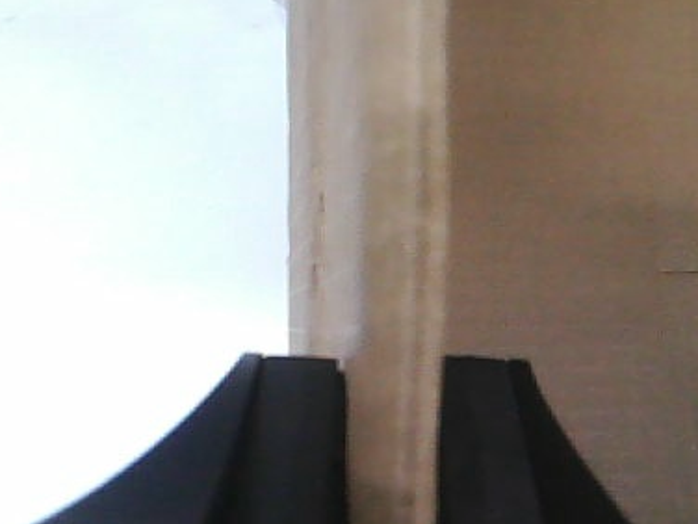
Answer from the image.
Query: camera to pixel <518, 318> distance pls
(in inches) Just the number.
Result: 12.9
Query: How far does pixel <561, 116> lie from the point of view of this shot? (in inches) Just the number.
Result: 13.7
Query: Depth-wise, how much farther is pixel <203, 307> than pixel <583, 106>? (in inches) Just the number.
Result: 8.2
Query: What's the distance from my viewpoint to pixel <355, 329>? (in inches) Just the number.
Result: 3.8
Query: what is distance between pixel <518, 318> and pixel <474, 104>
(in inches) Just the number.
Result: 3.3
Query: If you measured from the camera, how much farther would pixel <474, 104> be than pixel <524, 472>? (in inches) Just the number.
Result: 10.2
